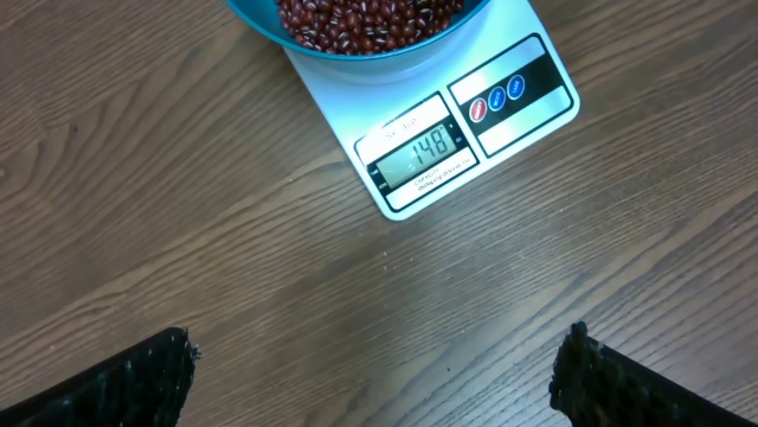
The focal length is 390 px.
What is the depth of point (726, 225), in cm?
26.5
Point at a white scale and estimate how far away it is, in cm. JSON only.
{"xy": [428, 128], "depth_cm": 25.6}
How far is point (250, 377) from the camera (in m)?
0.291
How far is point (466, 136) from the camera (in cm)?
25.7
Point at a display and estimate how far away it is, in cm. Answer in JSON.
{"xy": [422, 153], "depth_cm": 25.9}
